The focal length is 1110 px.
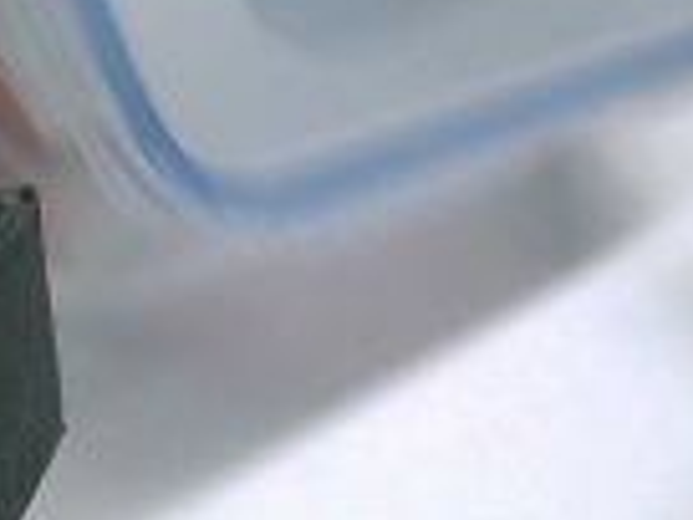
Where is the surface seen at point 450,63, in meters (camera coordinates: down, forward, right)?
(-0.032, 0.181, 0.017)

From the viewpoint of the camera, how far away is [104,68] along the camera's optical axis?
13.9 centimetres

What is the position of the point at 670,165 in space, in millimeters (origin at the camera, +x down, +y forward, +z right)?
(-28, 329, 95)

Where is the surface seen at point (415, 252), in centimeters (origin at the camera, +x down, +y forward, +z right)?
(-0.2, 25.2, 1.5)

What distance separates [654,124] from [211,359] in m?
0.187

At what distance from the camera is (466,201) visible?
0.272 metres

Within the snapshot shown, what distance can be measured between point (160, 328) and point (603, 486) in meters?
0.103

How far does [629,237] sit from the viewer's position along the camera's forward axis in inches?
11.72

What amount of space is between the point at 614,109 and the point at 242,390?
0.087 metres

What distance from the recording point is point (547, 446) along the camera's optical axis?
23.8 cm

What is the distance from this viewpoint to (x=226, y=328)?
0.699ft

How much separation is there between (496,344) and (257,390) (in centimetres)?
6.4

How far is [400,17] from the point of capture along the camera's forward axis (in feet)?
0.576

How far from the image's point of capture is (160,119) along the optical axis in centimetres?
14.3

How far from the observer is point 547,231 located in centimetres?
28.1

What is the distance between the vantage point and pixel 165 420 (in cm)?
19.5
